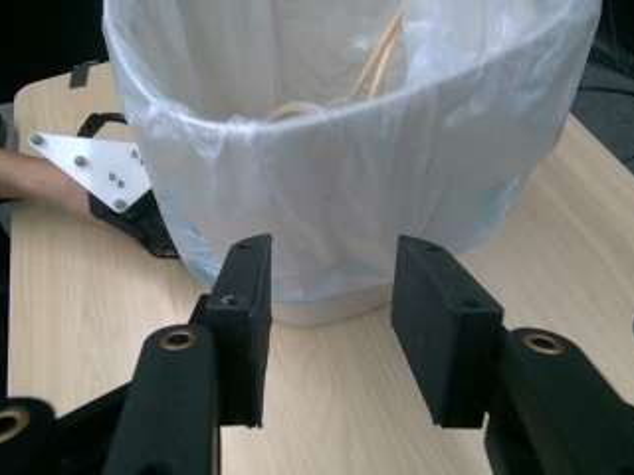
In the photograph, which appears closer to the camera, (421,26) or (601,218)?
(421,26)

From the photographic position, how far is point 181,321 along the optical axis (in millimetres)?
368

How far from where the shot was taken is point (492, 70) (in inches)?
6.42

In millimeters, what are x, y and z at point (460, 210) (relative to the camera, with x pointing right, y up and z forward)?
(72, 13, 221)

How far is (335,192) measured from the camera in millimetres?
177

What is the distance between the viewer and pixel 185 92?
25.2 cm

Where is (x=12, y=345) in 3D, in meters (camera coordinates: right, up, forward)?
(-0.267, -0.095, 0.360)

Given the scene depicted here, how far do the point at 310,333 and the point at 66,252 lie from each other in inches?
9.99

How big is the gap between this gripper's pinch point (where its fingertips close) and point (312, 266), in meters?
0.12

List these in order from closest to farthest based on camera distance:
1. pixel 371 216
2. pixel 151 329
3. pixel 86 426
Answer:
pixel 86 426, pixel 371 216, pixel 151 329

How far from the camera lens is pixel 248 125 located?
15.0 cm

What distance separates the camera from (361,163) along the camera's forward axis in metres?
0.17

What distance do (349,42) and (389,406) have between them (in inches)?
11.05

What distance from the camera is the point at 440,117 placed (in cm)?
16.7

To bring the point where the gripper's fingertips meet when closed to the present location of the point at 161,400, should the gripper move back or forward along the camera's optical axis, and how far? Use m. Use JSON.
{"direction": "back", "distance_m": 0.058}

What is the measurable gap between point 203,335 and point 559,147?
48.2 centimetres

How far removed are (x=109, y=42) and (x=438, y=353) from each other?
0.18 metres

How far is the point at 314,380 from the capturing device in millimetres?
339

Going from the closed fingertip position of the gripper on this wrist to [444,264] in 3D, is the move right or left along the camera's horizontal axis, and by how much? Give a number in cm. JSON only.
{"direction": "right", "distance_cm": 2.4}

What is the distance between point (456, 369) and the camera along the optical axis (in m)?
0.08

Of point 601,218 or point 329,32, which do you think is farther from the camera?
point 601,218

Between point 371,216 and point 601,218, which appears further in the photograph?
point 601,218

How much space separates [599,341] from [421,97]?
0.980 feet

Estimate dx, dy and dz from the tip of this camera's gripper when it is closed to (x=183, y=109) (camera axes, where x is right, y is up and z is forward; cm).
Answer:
(-5.1, 5.4, 4.3)

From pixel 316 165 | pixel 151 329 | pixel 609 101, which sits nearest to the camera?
pixel 316 165

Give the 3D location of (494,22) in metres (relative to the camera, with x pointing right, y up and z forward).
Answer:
(0.094, 0.115, 0.234)

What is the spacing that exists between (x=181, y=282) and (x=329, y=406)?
0.560 ft
